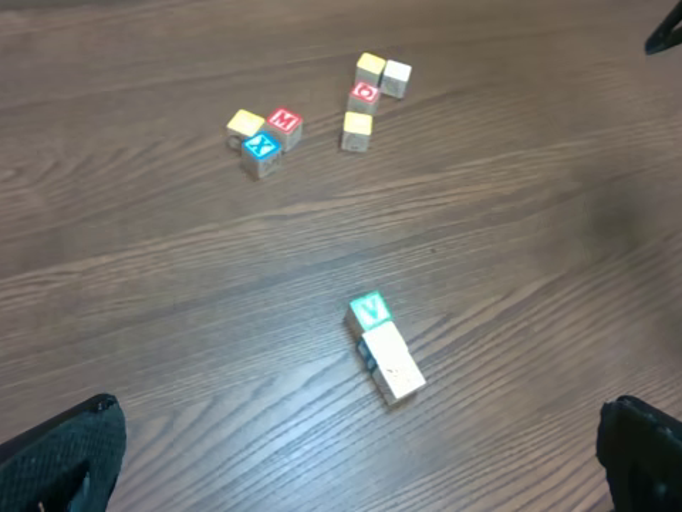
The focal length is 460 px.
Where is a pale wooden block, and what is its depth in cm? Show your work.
Location: (262, 148)
Endpoints: (243, 167), (279, 143)
Size in pixels = √((279 − 243)² + (167 − 143)²) = 43 px
Actual size ≈ 4.6 cm
Distance from the camera = focal length × actual size / size in pixels = 460 × 4.6 / 43 = 49.2 cm
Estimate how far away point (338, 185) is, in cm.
50.3
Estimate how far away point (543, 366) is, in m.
0.44
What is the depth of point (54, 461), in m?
0.07
